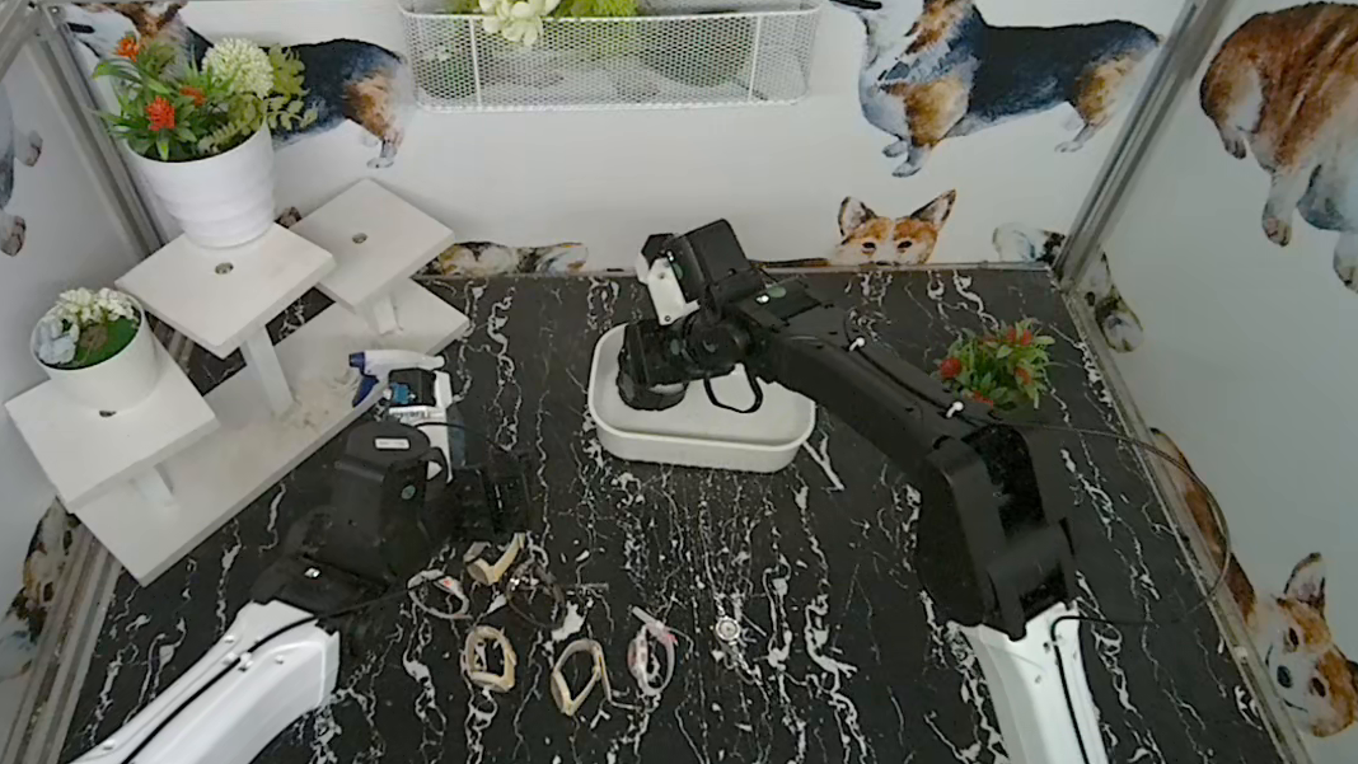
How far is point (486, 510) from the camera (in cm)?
75.8
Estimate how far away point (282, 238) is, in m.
0.967
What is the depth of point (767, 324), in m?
0.741
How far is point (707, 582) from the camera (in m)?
0.968
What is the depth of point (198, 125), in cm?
86.0
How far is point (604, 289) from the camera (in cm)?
123.3
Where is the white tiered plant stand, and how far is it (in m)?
(276, 327), 1.192 m
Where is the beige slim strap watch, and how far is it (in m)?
(571, 702), 0.859 m
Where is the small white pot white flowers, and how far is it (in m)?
(96, 346), 0.859 m
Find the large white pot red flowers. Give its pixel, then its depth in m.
(198, 131), 0.861 m
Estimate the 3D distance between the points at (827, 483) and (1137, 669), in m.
0.336
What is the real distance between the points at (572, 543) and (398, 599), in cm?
36.5
